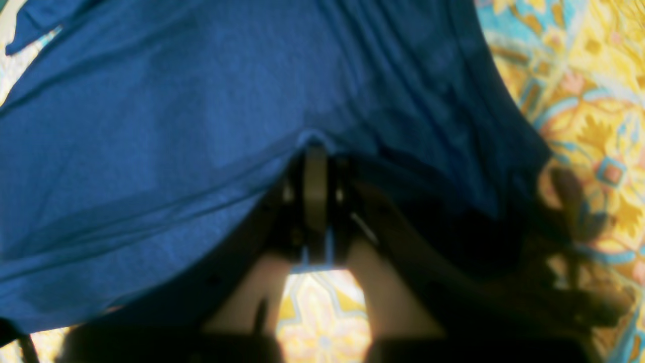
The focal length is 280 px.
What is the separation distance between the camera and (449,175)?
147 millimetres

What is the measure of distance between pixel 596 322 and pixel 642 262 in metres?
0.037

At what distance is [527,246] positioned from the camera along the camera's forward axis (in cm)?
15.1

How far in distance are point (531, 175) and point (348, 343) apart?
15.3 cm

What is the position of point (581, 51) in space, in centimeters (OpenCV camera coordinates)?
(14.0, -7.1, 14.8)

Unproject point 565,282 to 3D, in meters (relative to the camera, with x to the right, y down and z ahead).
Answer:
(0.128, 0.053, 0.144)

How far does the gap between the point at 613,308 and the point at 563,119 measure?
100 millimetres

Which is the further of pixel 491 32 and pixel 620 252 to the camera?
pixel 491 32

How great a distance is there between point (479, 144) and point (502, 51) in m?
0.064

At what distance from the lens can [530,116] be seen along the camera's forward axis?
0.155m

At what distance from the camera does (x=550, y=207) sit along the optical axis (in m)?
0.149

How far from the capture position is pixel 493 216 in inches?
5.73

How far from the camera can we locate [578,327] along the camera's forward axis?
141 mm

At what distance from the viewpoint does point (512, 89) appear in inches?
6.16

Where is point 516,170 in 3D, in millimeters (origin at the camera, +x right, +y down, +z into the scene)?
(107, -7, 153)

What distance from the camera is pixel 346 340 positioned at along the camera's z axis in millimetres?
185

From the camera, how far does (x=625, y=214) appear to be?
0.137 m

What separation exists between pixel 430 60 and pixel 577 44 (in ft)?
0.261

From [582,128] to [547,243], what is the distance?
0.064 metres
